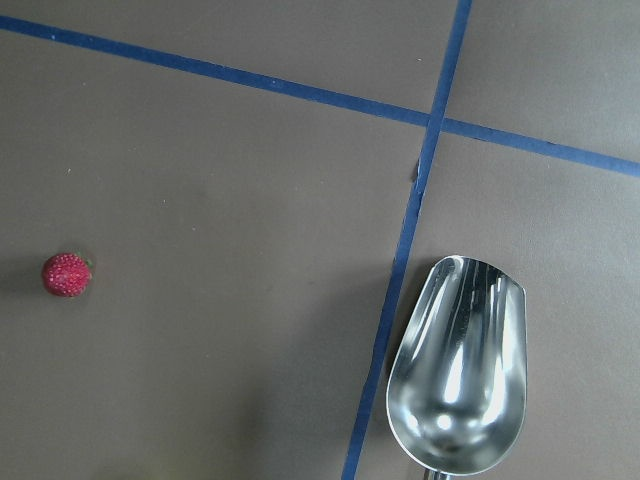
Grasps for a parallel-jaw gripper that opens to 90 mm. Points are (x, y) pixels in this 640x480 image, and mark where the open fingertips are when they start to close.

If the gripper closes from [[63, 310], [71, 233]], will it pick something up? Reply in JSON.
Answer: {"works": true}

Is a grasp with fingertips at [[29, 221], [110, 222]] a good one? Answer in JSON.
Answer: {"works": false, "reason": "misses"}

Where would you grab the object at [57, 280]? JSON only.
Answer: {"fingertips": [[62, 238], [84, 308]]}

